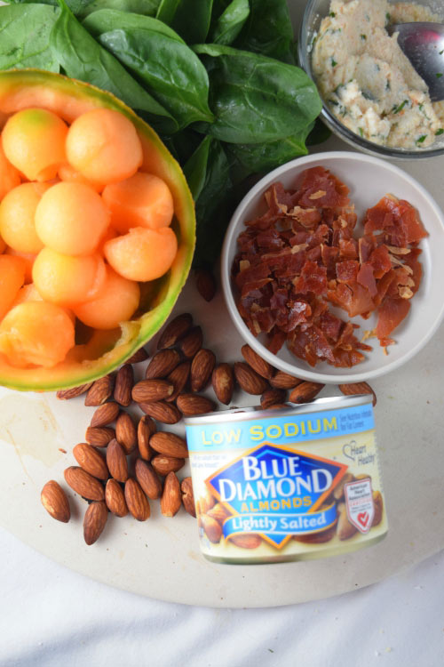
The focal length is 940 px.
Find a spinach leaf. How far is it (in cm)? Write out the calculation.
Location: (156, 61)
Edges: (101, 10), (212, 115)
Apparent size = sqrt((212 - 101)^2 + (115 - 10)^2) = 153 px
True size ≈ 6.4 cm
Distance = focal length * true size / apparent size = 940 * 6.4 / 153 = 39.3 cm
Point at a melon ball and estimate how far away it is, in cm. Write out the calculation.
Location: (104, 146)
Edges: (72, 124), (136, 170)
Apparent size = sqrt((136 - 72)^2 + (170 - 124)^2) = 79 px
True size ≈ 2.9 cm
Distance = focal length * true size / apparent size = 940 * 2.9 / 79 = 34.5 cm
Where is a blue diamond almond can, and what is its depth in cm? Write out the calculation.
Location: (286, 480)
Edges: (194, 491), (378, 471)
Apparent size = sqrt((378 - 194)^2 + (491 - 471)^2) = 185 px
True size ≈ 7.9 cm
Distance = focal length * true size / apparent size = 940 * 7.9 / 185 = 40.1 cm
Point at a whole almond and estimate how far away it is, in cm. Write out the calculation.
Location: (170, 495)
Edges: (170, 516), (172, 472)
Apparent size = sqrt((172 - 170)^2 + (516 - 472)^2) = 44 px
True size ≈ 2.2 cm
Distance = focal length * true size / apparent size = 940 * 2.2 / 44 = 47.0 cm
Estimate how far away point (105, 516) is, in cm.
48.4
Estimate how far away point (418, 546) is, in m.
0.496
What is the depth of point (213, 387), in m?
0.489
